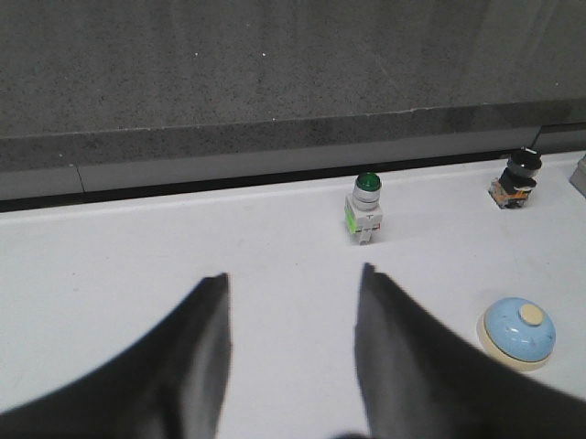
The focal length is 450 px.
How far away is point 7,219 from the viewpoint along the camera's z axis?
47.6 centimetres

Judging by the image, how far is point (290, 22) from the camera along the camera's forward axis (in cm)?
68.4

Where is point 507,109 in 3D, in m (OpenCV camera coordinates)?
(0.260, -0.109, 0.549)

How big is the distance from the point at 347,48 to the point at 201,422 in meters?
0.61

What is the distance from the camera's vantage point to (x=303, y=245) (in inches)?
18.95

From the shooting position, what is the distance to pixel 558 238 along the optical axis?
1.693 ft

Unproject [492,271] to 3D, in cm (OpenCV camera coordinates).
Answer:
(20.8, 7.6, 47.4)

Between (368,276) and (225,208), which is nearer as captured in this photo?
(368,276)

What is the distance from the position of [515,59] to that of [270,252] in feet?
1.48

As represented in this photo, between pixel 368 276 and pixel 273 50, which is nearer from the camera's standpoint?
pixel 368 276

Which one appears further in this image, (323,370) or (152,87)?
(152,87)

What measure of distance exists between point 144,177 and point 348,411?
12.74 inches

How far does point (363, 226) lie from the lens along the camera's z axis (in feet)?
1.52

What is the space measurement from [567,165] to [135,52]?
1.950 feet

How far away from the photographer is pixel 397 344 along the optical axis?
85mm

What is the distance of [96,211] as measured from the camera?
0.49 metres

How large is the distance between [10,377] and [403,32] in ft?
2.11

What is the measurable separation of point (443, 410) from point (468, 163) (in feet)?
1.94

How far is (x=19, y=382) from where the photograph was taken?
0.35 meters

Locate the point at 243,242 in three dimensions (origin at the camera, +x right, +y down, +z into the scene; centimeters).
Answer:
(-5.4, 4.6, 47.7)

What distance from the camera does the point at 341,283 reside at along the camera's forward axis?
0.45 metres

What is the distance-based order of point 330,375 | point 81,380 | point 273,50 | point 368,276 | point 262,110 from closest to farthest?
point 81,380 < point 368,276 < point 330,375 < point 262,110 < point 273,50

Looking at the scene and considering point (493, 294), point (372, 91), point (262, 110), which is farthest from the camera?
point (372, 91)
